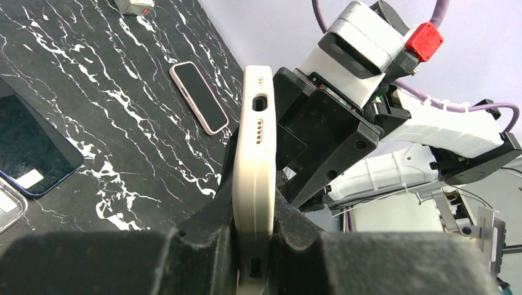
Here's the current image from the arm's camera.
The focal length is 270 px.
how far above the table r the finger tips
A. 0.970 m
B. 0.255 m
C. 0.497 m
B

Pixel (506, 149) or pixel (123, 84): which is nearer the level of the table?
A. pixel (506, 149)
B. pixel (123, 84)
B

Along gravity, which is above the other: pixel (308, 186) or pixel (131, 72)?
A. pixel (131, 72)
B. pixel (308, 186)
B

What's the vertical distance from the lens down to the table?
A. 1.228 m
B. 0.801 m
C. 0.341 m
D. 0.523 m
C

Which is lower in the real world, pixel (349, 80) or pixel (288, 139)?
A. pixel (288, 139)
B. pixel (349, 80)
A

